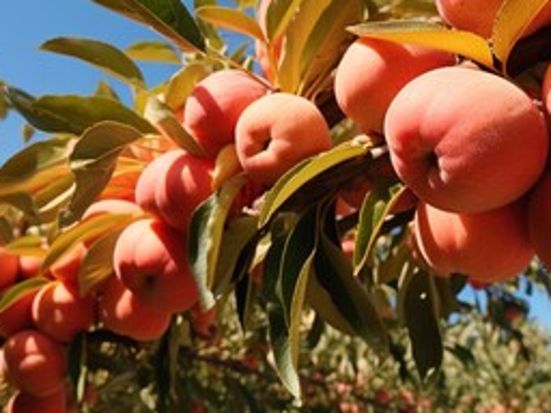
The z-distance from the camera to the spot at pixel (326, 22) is 0.490 m.
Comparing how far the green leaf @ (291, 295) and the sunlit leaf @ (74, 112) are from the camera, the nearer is the green leaf.
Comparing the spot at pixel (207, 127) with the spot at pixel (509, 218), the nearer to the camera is the spot at pixel (509, 218).
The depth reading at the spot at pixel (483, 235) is 0.391 m.
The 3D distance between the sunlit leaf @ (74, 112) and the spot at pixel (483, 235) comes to 0.268 m.
